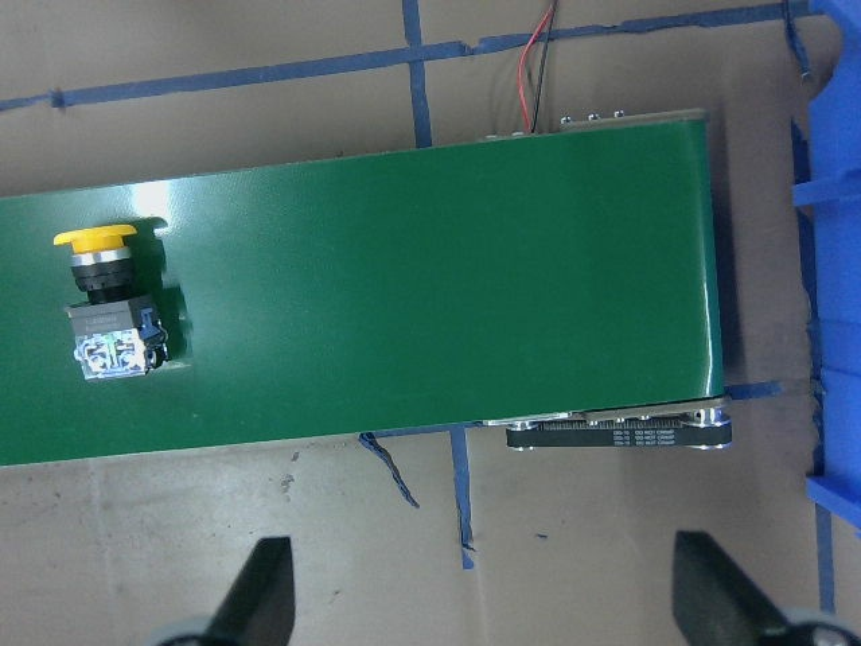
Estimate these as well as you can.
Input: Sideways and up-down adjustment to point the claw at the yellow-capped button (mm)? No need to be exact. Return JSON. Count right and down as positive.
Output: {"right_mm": -188, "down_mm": -83}
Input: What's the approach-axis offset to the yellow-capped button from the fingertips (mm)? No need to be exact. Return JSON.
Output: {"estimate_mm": 180}
